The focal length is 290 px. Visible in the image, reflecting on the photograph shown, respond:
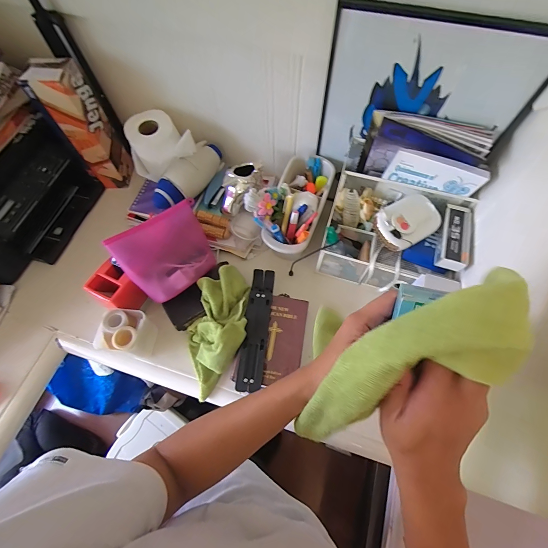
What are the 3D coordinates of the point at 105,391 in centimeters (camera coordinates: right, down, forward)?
(-59.9, 42.0, 104.3)

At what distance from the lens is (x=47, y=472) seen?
25.4 centimetres

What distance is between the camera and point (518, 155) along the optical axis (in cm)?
44.8

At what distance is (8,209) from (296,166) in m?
0.598

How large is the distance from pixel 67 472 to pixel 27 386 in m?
0.430

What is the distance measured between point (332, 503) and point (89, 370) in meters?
0.997

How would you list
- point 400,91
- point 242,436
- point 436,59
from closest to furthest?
point 242,436, point 436,59, point 400,91

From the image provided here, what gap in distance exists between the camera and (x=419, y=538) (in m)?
0.232

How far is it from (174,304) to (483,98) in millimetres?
635

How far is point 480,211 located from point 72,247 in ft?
2.838

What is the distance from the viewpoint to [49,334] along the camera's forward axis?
2.009 feet

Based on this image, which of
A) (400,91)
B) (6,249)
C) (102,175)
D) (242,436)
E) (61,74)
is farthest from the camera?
(102,175)

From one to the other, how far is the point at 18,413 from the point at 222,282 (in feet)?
1.499

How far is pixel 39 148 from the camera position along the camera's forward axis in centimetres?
62.3

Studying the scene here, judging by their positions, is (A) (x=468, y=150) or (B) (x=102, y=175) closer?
(A) (x=468, y=150)

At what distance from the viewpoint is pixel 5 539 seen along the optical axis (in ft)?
0.589

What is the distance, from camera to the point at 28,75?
529mm

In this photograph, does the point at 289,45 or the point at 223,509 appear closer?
the point at 223,509

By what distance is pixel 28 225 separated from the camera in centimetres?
62.9

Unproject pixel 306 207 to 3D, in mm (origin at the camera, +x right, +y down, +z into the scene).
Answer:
(65, -132, 582)

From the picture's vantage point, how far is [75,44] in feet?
1.923

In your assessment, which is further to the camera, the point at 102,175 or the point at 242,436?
the point at 102,175

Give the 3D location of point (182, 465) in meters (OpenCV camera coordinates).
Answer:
(-0.098, 0.205, 0.313)
